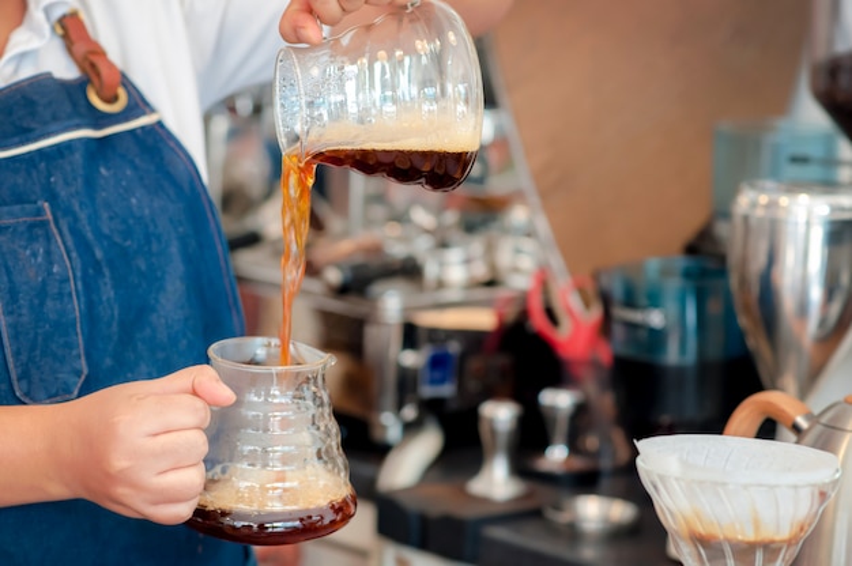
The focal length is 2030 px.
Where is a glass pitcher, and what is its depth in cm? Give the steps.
Position in the image: (274, 449)
Opposite edges: (268, 338), (276, 542)
Apparent span = sqrt((276 - 268)^2 + (542 - 338)^2) = 204 px
True span: about 12.3 cm
Depth = focal length * true span / apparent span = 2030 * 12.3 / 204 = 122.4 cm
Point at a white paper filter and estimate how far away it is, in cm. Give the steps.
Position in the image: (736, 486)
Opposite edges: (640, 476), (830, 494)
Apparent span = sqrt((830 - 640)^2 + (494 - 476)^2) = 191 px
True span: about 10.5 cm
Depth = focal length * true span / apparent span = 2030 * 10.5 / 191 = 111.6 cm
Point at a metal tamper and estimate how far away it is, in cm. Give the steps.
Position in the image: (497, 452)
Opposite edges: (496, 500), (500, 400)
Apparent span = sqrt((500 - 496)^2 + (500 - 400)^2) = 100 px
True span: about 10.1 cm
Depth = focal length * true span / apparent span = 2030 * 10.1 / 100 = 205.0 cm
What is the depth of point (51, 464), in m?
1.235
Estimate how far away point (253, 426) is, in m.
1.223
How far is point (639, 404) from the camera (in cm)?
199.8
